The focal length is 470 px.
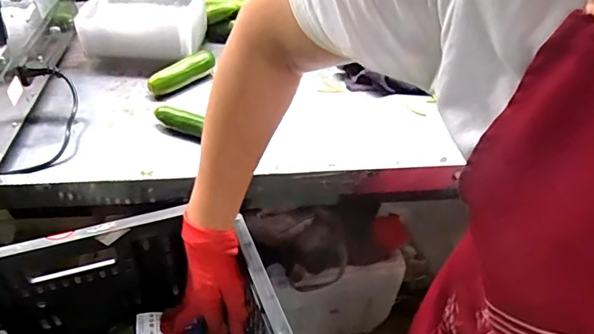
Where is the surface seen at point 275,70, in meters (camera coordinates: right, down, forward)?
(-0.021, -0.079, 0.405)

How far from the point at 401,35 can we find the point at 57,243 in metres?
0.398

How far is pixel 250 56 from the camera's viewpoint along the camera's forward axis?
389mm

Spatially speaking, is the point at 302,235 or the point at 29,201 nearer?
the point at 29,201

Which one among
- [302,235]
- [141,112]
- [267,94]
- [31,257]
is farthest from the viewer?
[302,235]

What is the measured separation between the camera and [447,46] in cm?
25.9

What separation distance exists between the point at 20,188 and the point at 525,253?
52.6cm

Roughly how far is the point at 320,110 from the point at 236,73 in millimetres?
347

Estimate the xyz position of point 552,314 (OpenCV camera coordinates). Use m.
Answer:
(0.115, 0.070, 0.230)

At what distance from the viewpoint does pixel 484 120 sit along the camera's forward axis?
0.265 meters

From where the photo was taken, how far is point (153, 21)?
0.773 metres

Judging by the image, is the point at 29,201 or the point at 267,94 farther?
the point at 29,201

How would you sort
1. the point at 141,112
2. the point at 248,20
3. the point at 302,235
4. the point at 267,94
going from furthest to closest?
the point at 302,235 > the point at 141,112 > the point at 267,94 > the point at 248,20

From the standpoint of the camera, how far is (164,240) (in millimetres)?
530

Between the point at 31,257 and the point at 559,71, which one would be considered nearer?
the point at 559,71

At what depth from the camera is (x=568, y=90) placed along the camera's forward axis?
0.212 metres

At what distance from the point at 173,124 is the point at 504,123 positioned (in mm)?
475

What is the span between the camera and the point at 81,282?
520 millimetres

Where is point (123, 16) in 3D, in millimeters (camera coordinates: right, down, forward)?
(-288, -244, 760)

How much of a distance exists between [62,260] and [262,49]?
322 mm

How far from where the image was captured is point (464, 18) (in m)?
0.242

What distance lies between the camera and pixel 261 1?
36.8 cm

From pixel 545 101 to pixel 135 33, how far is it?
66.7 cm
